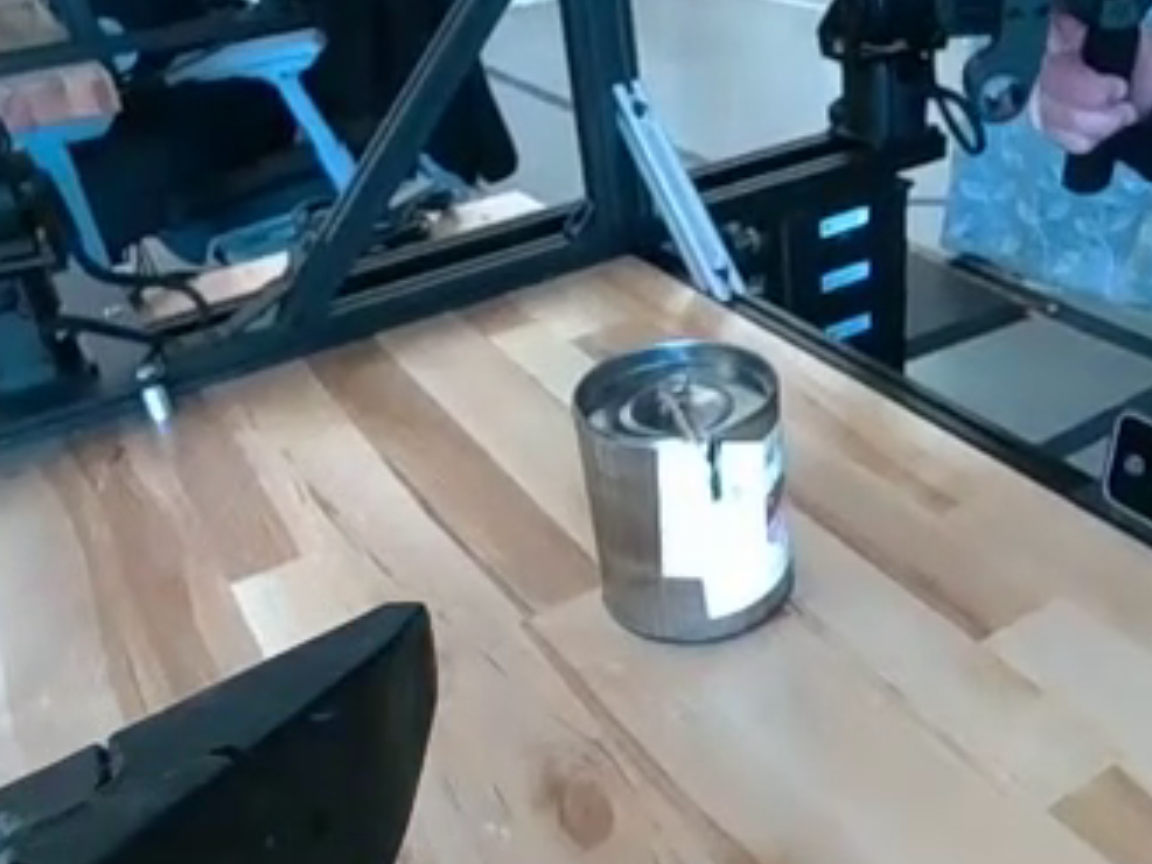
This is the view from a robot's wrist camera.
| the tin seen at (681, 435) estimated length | 116 mm |
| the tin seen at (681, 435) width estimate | 71 mm |
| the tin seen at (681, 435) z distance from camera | 391 mm |
